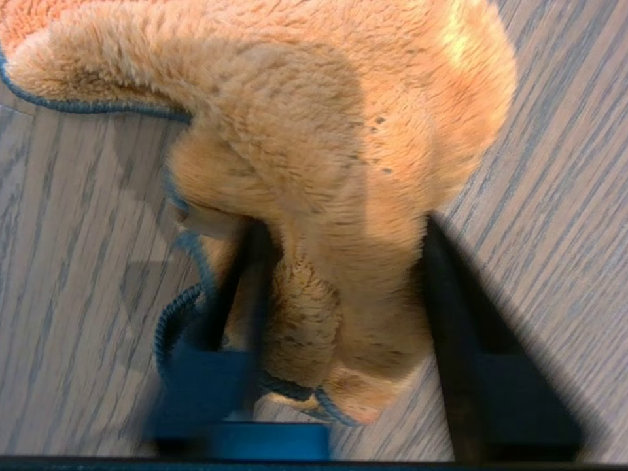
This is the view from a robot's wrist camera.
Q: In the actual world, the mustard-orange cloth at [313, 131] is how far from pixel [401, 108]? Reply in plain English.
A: Close to 22 millimetres.
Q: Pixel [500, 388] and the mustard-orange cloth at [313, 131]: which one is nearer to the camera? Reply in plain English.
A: Closer: pixel [500, 388]
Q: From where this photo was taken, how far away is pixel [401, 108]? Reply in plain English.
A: Close to 102 millimetres.
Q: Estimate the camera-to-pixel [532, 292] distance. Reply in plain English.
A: 165 millimetres, roughly.
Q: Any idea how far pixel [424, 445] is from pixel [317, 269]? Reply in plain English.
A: That's roughly 125 millimetres.
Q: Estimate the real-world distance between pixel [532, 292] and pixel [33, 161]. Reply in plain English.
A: The distance is about 184 millimetres.
